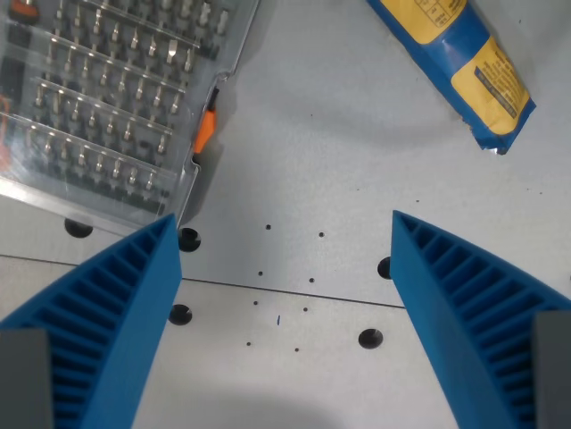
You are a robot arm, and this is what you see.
At which pixel can you see the grey table, and how far away, in inches? It may not be in the frame, in which case answer "not visible".
<339, 161>, 13.4 in
How much distance separates the camera from the orange latch near <203, 131>? It may not be in the frame, in which case answer "not visible".
about 12.3 in
Which is more close to camera, pixel <351, 395> or the blue bag? It may not be in the frame, in which case answer "not visible".
the blue bag
Give me the depth of pixel <245, 411>.
about 16.9 in
